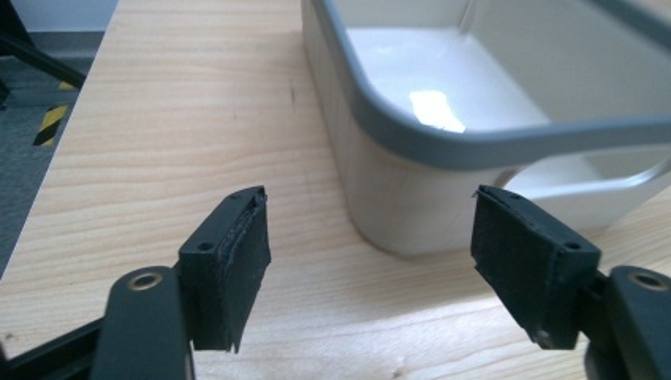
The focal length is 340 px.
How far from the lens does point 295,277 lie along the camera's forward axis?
170mm

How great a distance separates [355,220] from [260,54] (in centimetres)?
18.8

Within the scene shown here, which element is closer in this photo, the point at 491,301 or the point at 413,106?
the point at 491,301

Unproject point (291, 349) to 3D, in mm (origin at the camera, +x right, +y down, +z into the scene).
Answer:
(-19, 69, 149)

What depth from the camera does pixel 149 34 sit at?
30.3 centimetres

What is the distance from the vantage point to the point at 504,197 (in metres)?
0.091

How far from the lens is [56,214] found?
0.180m

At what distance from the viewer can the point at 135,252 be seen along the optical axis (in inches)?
6.70

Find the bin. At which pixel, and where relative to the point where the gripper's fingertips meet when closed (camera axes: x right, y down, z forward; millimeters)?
(412, 208), offset (24, 0, 36)

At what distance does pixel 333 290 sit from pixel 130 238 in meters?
0.107

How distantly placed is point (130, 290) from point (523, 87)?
1.034ft

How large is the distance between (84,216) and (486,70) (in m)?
0.325

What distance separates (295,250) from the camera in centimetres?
18.0

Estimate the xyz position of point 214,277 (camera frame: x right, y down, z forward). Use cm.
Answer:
(-2.4, 1.7, 6.8)

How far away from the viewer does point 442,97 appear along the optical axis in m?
0.278

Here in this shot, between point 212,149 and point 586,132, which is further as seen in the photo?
point 212,149

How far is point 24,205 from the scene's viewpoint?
86.2 cm

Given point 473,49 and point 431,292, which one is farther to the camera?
point 473,49
